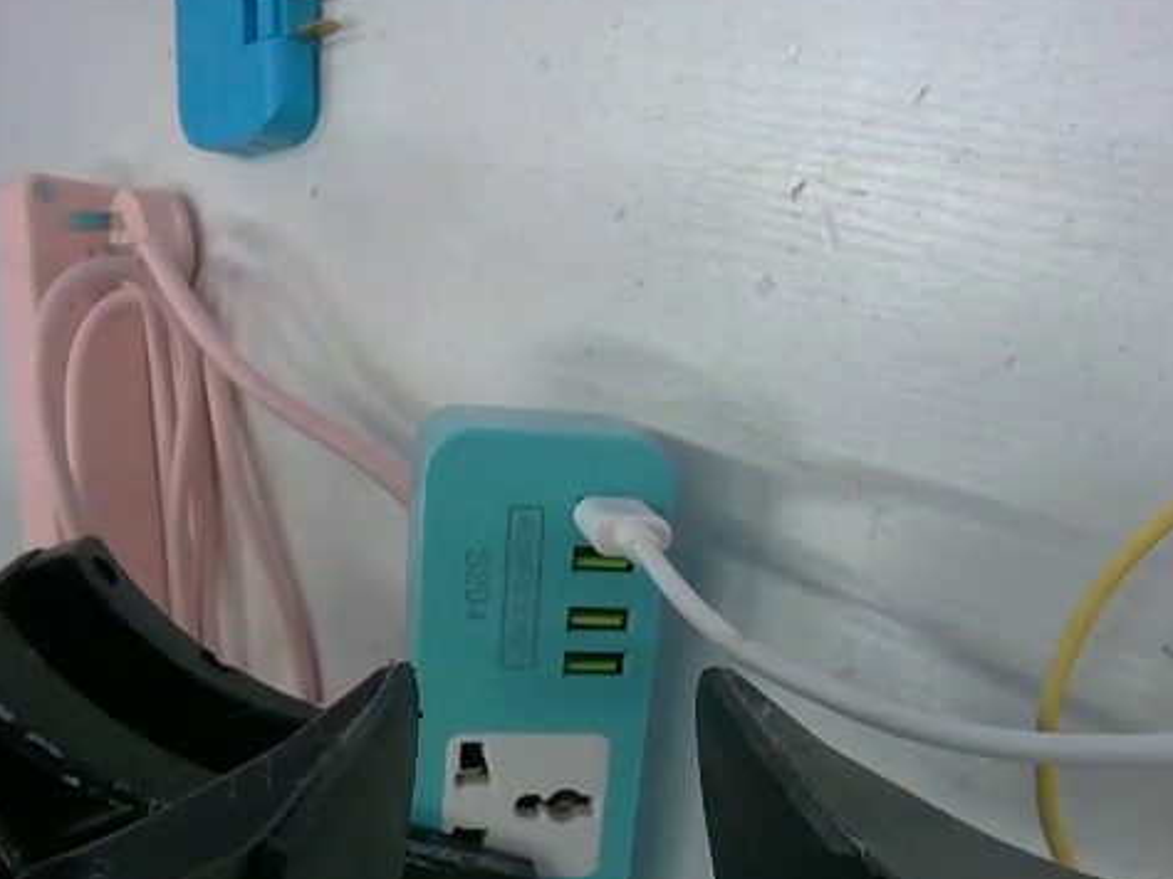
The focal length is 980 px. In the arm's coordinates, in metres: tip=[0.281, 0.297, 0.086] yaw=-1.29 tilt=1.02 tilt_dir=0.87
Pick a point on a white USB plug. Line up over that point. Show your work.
White USB plug: pixel (617, 521)
Spot straight below the gripper: (793, 638)
Offset right in the image ≈ -0.011 m
Offset up in the image ≈ 0.025 m
Image right, in the arm's axes = (cos(yaw), sin(yaw)) = (cos(-1.29), sin(-1.29)) = (0.277, -0.961)
Image up, in the arm's axes = (-sin(yaw), cos(yaw)) = (0.961, 0.277)
Move = offset right · image right + offset up · image up = -0.011 · (0.277, -0.961) + 0.025 · (0.961, 0.277) = (0.021, 0.017) m
Target = tip + move = (0.281, 0.297) + (0.021, 0.017) = (0.302, 0.314) m
Length of the move = √(0.021² + 0.017²) = 0.027 m
Already lined up (within 0.02 m)? 0.027 ≥ 0.02, so no
